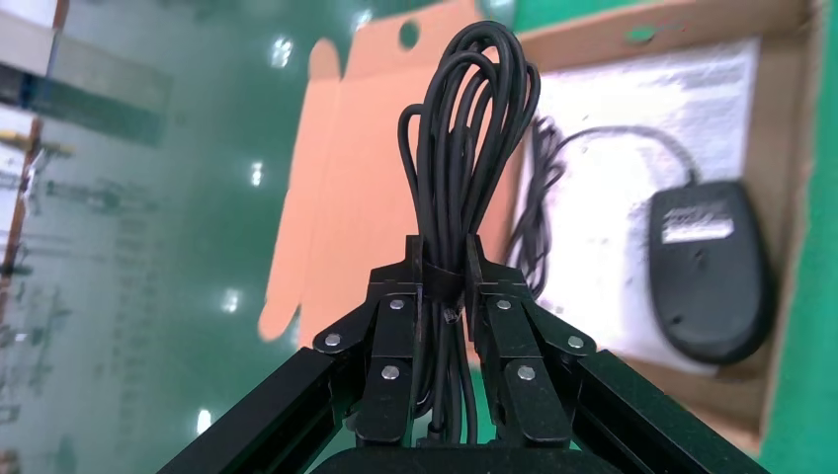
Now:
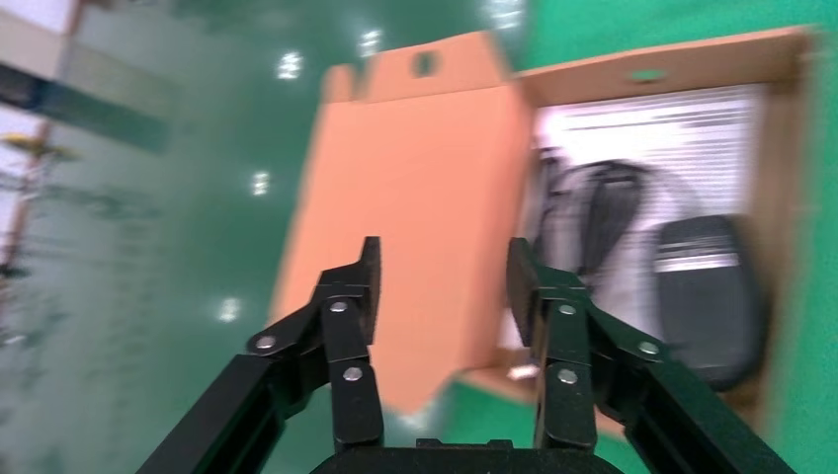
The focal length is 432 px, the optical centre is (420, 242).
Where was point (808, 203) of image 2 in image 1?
[819, 162]
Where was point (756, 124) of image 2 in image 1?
[756, 82]
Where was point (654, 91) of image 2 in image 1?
[652, 52]
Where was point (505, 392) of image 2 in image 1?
hidden
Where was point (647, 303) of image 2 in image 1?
[645, 277]
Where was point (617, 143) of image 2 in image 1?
[616, 107]
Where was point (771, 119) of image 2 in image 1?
[777, 75]
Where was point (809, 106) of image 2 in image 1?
[819, 57]
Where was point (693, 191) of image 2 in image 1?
[696, 154]
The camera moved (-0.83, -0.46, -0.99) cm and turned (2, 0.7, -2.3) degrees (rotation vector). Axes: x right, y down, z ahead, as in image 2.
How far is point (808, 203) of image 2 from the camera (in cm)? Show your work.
Same point in image 1: (819, 162)
Lens distortion: small
Without the rotation = (819, 162) rotated by (-2, -0.7, 2.3) degrees = (810, 194)
Disparity in y = 194 - 203 = -9 px, too small to triangulate
Depth by eye ≈ 24.8 cm
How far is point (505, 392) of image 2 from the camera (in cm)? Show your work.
Same point in image 1: hidden, so can't triangulate
Depth by eye ≈ 30.7 cm
